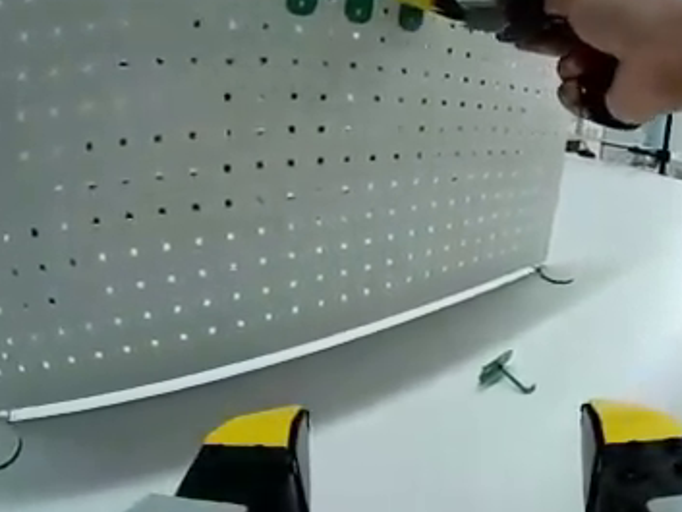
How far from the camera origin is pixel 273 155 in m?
0.30

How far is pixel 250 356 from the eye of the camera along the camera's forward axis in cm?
35.7

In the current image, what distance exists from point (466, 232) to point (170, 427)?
36.1 centimetres

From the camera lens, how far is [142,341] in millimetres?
300

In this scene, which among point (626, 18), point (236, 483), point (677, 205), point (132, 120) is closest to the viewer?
point (236, 483)

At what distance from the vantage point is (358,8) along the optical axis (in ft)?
0.93

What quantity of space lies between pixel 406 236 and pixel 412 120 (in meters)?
0.11

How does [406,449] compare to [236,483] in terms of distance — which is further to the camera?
[406,449]

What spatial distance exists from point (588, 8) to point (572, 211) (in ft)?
2.67

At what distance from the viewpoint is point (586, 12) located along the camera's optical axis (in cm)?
16.2

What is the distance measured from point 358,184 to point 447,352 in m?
0.18

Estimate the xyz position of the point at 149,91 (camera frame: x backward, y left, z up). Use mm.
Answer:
(-240, 136, 104)

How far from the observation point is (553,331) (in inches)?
15.94

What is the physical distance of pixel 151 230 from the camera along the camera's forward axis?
0.28m

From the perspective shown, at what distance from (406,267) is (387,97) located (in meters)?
0.17

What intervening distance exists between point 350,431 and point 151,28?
1.044 ft

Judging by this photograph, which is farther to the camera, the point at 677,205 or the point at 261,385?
the point at 677,205

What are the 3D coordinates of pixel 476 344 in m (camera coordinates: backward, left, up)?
(-0.393, -0.134, -0.092)

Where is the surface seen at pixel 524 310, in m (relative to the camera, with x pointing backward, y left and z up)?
(-0.452, -0.216, -0.068)

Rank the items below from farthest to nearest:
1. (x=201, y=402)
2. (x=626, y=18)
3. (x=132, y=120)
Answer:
(x=201, y=402) > (x=132, y=120) > (x=626, y=18)

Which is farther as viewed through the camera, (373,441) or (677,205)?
(677,205)

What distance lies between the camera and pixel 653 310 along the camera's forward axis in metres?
0.42

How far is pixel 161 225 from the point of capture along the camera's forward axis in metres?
0.28
